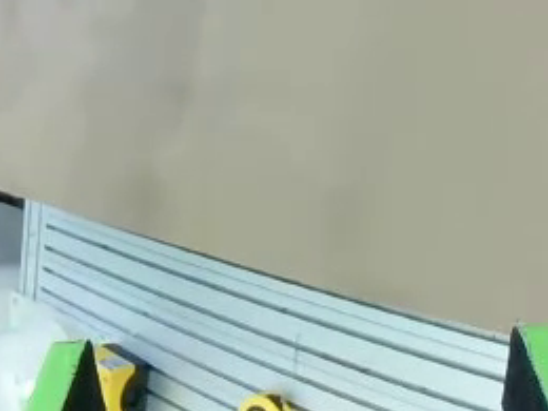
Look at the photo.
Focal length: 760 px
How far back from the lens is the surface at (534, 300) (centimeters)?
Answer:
42.1 centimeters
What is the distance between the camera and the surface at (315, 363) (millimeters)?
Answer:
715 millimeters
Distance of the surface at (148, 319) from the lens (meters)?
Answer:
0.880 meters
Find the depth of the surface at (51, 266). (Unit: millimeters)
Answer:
1022 millimeters
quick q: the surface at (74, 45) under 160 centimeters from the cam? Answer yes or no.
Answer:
Yes
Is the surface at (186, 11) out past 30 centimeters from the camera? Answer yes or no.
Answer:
Yes
